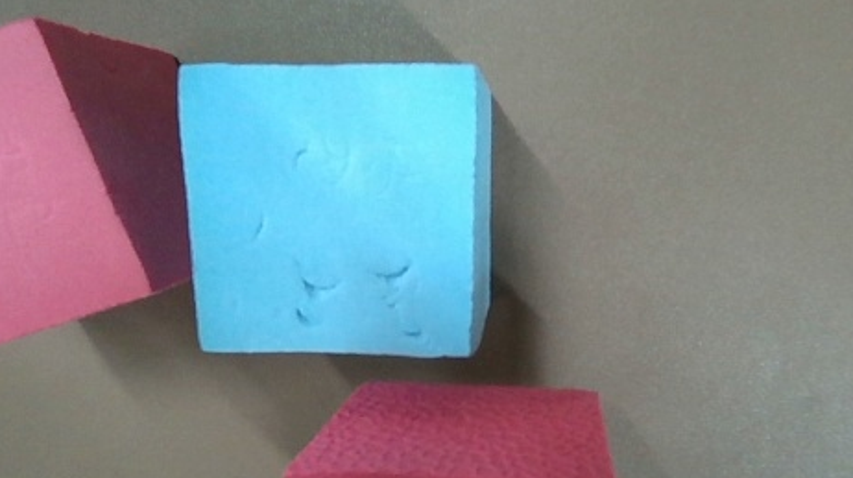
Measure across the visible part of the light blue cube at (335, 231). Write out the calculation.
Real size ≈ 5.8 cm
Edge pixels: (335, 67), (335, 351)
Size in the image = 351 - 67 = 284 px
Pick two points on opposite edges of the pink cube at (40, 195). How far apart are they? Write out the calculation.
Real size ≈ 6.2 cm
Edge pixels: (29, 21), (49, 325)
Size in the image = √((49 - 29)² + (325 - 21)²) = 305 px
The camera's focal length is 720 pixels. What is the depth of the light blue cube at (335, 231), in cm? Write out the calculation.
Depth = focal length · real size / size in the image = 720 · 5.8 / 284 = 14.7 cm
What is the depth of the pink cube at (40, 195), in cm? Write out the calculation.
Depth = focal length · real size / size in the image = 720 · 6.2 / 305 = 14.6 cm
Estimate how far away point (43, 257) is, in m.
0.150
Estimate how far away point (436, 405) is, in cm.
15.4
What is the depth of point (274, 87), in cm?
14.2
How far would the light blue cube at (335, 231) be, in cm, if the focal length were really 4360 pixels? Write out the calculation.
Depth = focal length · real size / size in the image = 4360 · 5.8 / 284 = 89.0 cm
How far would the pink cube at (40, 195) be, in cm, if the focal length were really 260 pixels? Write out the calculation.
Depth = focal length · real size / size in the image = 260 · 6.2 / 305 = 5.3 cm
